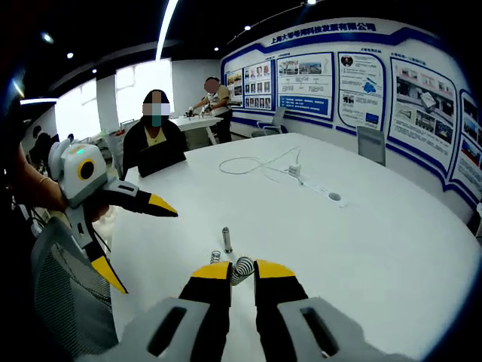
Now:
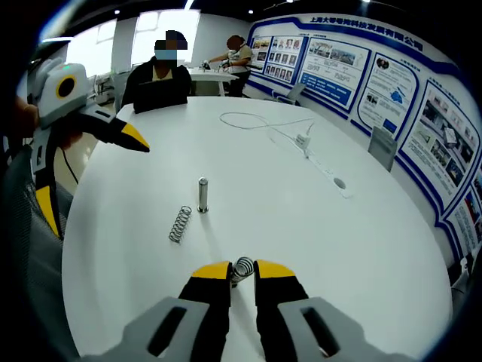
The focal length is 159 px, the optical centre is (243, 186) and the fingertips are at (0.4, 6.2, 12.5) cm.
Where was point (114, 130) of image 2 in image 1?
[141, 202]
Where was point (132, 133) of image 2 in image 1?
[159, 203]
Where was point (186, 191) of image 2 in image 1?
[212, 240]
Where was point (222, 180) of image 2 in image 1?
[239, 226]
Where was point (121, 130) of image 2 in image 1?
[148, 201]
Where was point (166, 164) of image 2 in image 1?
[188, 220]
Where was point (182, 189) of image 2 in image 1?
[209, 239]
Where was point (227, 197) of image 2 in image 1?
[245, 236]
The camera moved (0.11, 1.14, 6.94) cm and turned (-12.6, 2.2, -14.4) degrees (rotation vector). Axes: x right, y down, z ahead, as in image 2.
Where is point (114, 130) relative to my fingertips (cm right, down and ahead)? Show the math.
Match in image 1: (141, 202)
Lens distortion: too large to triangulate
Depth ≈ 13.8 cm
Right of the camera ≈ -15.9 cm
Down from the camera ≈ -6.8 cm
From the fingertips = (right, down, depth) - fingertips = (-15.9, -6.8, 13.8) - (0.4, 6.2, 12.5) = (-16.3, -13.0, 1.3) cm
Would the fingertips close on that exact spot? no
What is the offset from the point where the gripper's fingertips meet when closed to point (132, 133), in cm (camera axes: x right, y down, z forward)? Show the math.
Match in image 1: (159, 203)
Lens distortion: too large to triangulate
Depth ≈ 15.4 cm
Right of the camera ≈ -13.8 cm
Down from the camera ≈ -6.6 cm
From the fingertips = (right, down, depth) - fingertips = (-13.8, -6.6, 15.4) - (0.4, 6.2, 12.5) = (-14.2, -12.8, 2.9) cm
Would the fingertips close on that exact spot? no
